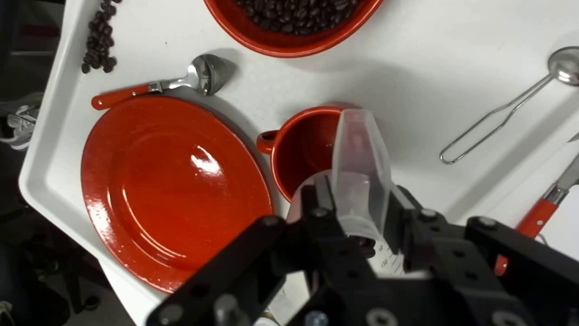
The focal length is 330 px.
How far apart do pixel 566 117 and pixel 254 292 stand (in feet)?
0.982

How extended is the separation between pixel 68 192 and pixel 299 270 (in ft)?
1.507

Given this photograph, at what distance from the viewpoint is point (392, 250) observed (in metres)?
0.138

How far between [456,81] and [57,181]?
50.8 cm

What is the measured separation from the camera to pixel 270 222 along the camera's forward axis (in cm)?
11.9

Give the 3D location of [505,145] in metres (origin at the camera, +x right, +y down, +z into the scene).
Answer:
(0.195, -0.016, 0.299)

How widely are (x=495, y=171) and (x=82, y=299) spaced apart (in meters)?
1.991

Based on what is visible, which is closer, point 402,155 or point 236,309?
point 236,309

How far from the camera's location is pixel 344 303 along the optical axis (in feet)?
0.252

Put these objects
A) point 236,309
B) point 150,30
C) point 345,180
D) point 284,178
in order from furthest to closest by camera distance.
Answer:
point 150,30 → point 284,178 → point 345,180 → point 236,309

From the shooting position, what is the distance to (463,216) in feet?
1.015

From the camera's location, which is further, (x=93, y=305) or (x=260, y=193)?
(x=93, y=305)

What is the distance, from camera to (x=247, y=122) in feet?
1.168

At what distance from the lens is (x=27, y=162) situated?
1.416 ft

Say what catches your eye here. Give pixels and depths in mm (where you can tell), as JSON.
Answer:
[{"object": "clear jar", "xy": [358, 189]}, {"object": "red bowl", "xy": [290, 45], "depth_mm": 270}]

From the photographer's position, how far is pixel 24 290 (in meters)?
1.063

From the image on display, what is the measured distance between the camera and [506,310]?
0.075 meters

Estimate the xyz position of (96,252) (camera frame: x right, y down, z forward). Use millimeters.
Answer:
(-259, 120, 446)
